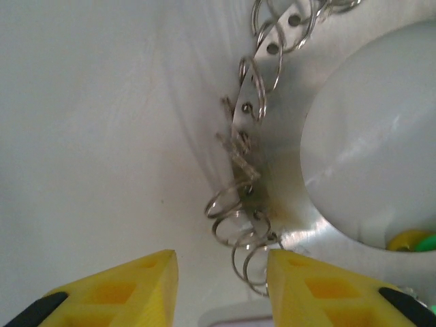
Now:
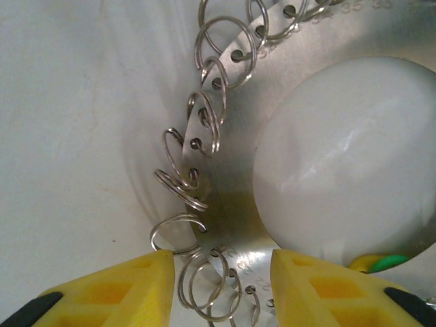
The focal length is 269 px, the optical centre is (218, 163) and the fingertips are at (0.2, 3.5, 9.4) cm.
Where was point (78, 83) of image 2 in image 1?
[139, 46]
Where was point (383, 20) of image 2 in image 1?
out of view
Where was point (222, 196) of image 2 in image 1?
[269, 160]
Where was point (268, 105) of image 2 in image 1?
[323, 71]
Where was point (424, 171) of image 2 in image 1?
out of view
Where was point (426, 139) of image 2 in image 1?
out of view
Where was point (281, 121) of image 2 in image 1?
[333, 88]
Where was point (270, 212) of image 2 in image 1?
[316, 182]
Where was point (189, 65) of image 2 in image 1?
[243, 30]
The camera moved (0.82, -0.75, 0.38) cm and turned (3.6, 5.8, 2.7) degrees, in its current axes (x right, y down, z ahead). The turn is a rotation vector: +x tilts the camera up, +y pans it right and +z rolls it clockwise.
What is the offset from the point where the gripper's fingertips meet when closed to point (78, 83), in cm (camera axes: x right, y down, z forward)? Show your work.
Same point in image 1: (139, 46)
Lens distortion: small
With the camera's turn undone = (139, 46) rotated by (-3.6, -5.8, -2.7) degrees = (106, 66)
Disparity in x = 106 - 78 = 28 px
Pixels from centre = 106 - 218 = -112 px
Depth = (focal length * move right - pixels from centre * move ahead) / disparity = (269 * 0.82 - (-112) * 0.38) / 28 = (220.58 - (-42.56)) / 28 = 263.14 / 28 = 9.4 cm
Right of the camera = (x - centre x) * depth / focal length = (78 - 218) * 9.4 / 269 = -4.9 cm
Down from the camera = (y - centre y) * depth / focal length = (83 - 163) * 9.4 / 269 = -2.8 cm
Offset = (right, down, depth) - fingertips = (-4.9, -2.8, 9.4) - (0.2, 3.5, 9.4) = (-5.1, -6.3, 0.0) cm
Between the fingers? no
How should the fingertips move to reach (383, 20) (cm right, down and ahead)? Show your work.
Same point in image 1: out of view, so can't triangulate
Depth ~ 9.5 cm
Right of the camera = (x - centre x) * depth / focal length = (383 - 218) * 9.5 / 269 = 5.8 cm
Down from the camera = (y - centre y) * depth / focal length = (20 - 163) * 9.5 / 269 = -5.1 cm
Offset = (right, down, depth) - fingertips = (5.8, -5.1, 9.5) - (0.2, 3.5, 9.4) = (5.6, -8.6, 0.1) cm
Between the fingers? no
